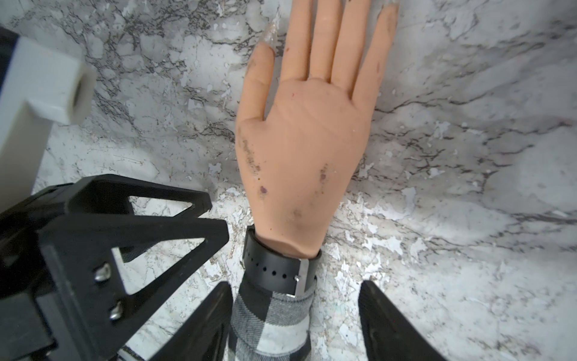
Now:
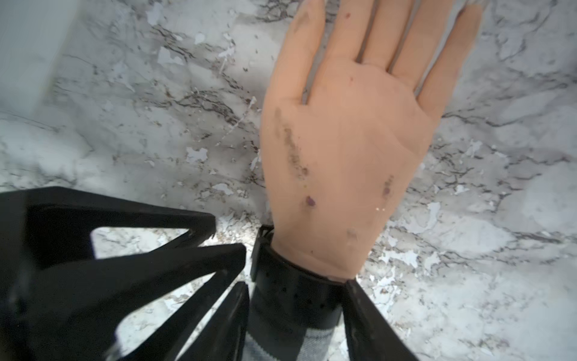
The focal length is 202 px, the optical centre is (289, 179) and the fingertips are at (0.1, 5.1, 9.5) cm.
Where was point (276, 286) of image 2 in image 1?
[253, 262]
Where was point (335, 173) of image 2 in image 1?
[280, 168]
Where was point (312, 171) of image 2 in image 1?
[263, 167]
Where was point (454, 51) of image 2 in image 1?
[375, 50]
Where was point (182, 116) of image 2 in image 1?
[204, 142]
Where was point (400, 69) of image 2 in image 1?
[333, 77]
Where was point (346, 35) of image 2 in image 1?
[287, 64]
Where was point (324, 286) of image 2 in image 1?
[283, 258]
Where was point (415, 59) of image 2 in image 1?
[344, 67]
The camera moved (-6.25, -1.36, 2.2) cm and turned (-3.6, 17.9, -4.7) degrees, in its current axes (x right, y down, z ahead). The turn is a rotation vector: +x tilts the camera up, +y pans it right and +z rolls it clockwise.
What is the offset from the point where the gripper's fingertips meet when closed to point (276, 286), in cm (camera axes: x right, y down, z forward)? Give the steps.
Same point in image 1: (253, 262)
Lens distortion: small
Corrected for the turn = (253, 262) rotated by (3.6, -17.9, 4.7) degrees = (176, 250)
Shift in x = 176 - 276 = -100 px
Pixels from centre = 176 - 289 = -113 px
Depth = (focal length × move right - pixels from centre × move ahead) / shift = (202 × (-6.25) - (-113) × 2.2) / (-100) = (-1262.5 - (-248.6)) / (-100) = -1013.9 / (-100) = 10.1 cm
Right of the camera ≈ -0.7 cm
Down from the camera ≈ 5.0 cm
From the fingertips = (right, down, depth) - fingertips = (-0.7, 5.0, 10.1) - (0.1, 5.1, 9.5) = (-0.8, -0.1, 0.6) cm
Between the fingers? maybe
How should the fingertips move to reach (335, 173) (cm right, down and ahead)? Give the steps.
Same point in image 1: (280, 168)
Lens distortion: small
Corrected for the turn = (280, 168) rotated by (3.6, -17.9, 4.7) degrees = (215, 150)
Shift in x = 215 - 335 = -120 px
Pixels from centre = 215 - 289 = -74 px
Depth = (focal length × move right - pixels from centre × move ahead) / shift = (202 × (-6.25) - (-74) × 2.2) / (-120) = (-1262.5 - (-162.8)) / (-120) = -1099.7 / (-120) = 9.2 cm
Right of the camera = (x - centre x) × depth / focal length = (335 - 289) × 9.2 / 202 = 2.1 cm
Down from the camera = (y - centre y) × depth / focal length = (173 - 179) × 9.2 / 202 = -0.3 cm
From the fingertips = (right, down, depth) - fingertips = (2.1, -0.3, 9.2) - (0.1, 5.1, 9.5) = (2.0, -5.4, -0.3) cm
Between the fingers? no
